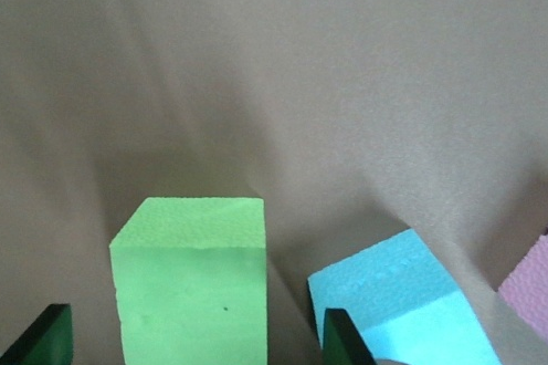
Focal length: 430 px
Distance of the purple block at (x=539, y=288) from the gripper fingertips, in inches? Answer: 6.3 inches.
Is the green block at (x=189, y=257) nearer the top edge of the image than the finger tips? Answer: Yes.
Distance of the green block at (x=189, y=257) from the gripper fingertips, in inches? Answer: 1.1 inches.
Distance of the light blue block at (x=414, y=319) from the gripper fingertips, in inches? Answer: 3.3 inches.
